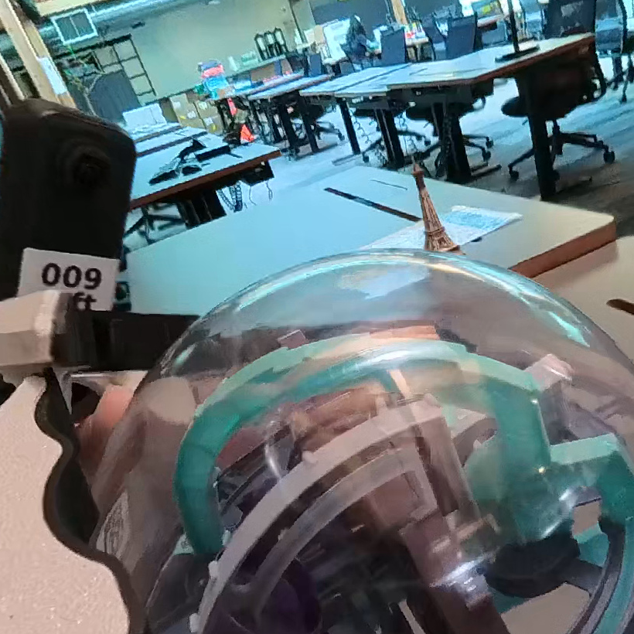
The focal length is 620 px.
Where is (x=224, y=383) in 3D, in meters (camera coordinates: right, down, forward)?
(-0.019, 0.017, 0.144)

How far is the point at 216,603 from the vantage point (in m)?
0.12

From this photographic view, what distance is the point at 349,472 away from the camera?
0.12 m

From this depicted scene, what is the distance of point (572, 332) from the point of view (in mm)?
138

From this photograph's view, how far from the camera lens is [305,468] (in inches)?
4.71

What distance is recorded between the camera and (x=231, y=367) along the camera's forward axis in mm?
146

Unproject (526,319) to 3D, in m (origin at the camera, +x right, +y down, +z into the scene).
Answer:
(0.049, 0.002, 0.139)

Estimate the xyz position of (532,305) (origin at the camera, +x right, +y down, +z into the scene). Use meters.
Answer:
(0.052, -0.001, 0.143)

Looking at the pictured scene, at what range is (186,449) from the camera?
13.7cm

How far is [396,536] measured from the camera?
0.362ft

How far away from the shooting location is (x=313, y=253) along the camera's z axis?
1325 millimetres

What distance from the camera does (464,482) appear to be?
0.11 meters
